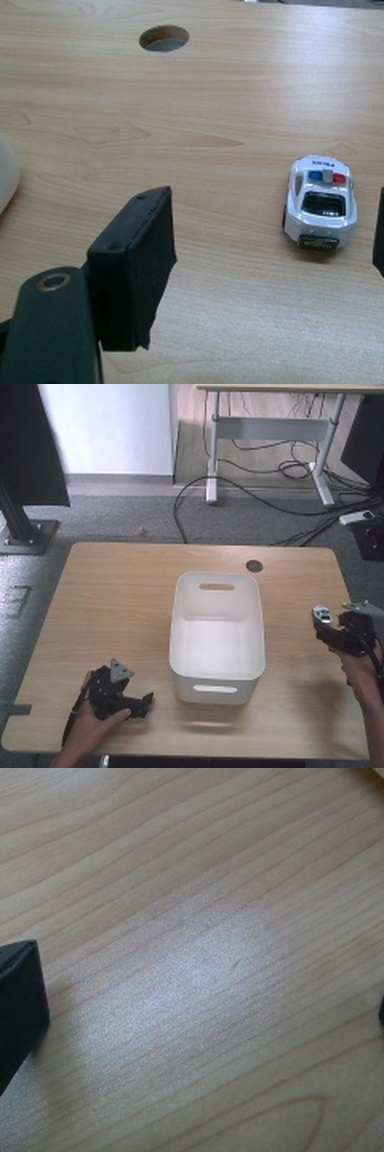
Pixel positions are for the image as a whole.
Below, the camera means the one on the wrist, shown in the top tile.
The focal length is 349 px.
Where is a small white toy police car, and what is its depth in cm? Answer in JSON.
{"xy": [320, 202], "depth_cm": 19.5}
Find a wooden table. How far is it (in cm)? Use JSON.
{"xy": [146, 120], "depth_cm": 27.7}
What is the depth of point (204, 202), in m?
0.230
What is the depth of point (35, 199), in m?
0.233
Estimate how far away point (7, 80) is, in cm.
30.9
